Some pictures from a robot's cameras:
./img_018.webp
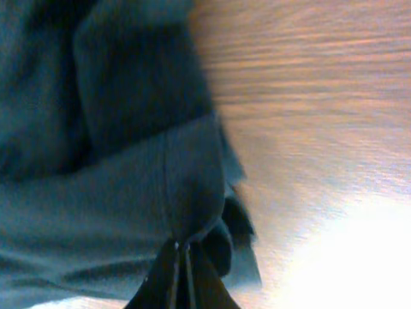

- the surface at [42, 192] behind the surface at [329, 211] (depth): 0.03 m
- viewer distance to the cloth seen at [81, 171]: 0.16 m
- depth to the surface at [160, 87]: 0.15 m
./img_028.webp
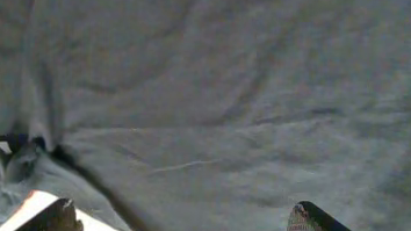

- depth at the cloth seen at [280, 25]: 0.23 m
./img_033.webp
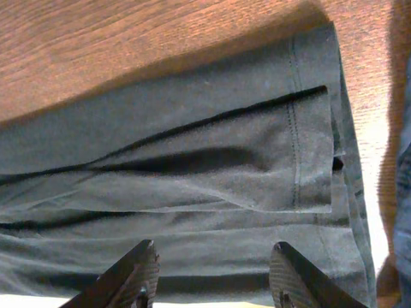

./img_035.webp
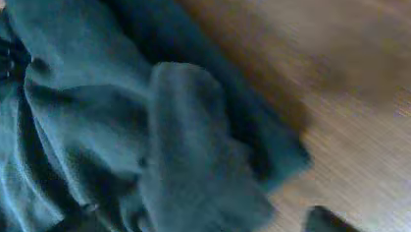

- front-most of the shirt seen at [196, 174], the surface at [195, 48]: The shirt seen at [196, 174]
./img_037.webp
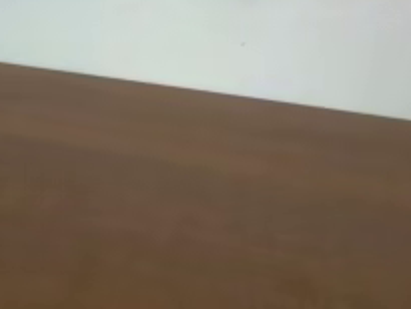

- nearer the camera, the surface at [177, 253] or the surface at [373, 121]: The surface at [177, 253]
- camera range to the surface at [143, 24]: 0.62 m
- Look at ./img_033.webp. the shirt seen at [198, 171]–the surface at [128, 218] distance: 0.10 m
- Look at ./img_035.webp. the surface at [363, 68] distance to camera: 0.13 m
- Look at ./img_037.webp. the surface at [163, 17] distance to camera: 0.61 m
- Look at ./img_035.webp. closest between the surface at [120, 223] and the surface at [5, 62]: The surface at [120, 223]
